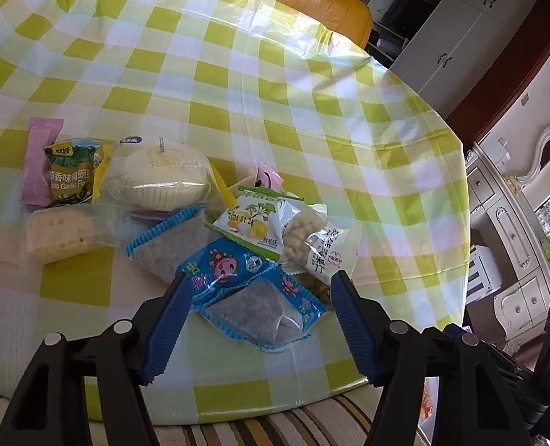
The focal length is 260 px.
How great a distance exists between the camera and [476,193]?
3.665ft

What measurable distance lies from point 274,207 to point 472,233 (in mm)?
1786

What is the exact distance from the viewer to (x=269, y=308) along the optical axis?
16.2cm

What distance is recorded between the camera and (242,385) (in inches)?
6.26

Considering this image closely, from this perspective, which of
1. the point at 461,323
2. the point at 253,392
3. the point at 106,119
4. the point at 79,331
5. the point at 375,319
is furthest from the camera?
the point at 461,323

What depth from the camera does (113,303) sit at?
0.482 feet

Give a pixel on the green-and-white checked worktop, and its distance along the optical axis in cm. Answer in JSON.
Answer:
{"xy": [220, 71], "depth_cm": 36.7}

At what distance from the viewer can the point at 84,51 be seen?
24.4 centimetres

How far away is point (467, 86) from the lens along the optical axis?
1.265 metres

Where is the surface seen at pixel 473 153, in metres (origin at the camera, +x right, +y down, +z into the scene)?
(1.156, -0.385, 1.128)

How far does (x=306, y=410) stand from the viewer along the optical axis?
0.553 feet

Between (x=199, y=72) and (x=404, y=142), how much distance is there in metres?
0.388

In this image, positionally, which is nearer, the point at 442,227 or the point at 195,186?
the point at 195,186

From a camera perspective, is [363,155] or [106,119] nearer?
[106,119]

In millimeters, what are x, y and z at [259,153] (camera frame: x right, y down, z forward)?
(-19, -87, 314)

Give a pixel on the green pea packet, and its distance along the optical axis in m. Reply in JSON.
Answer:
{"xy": [71, 176], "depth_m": 0.152}

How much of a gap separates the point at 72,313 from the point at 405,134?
0.554 m

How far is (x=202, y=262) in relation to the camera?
0.503 feet

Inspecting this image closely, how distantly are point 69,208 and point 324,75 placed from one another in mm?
507
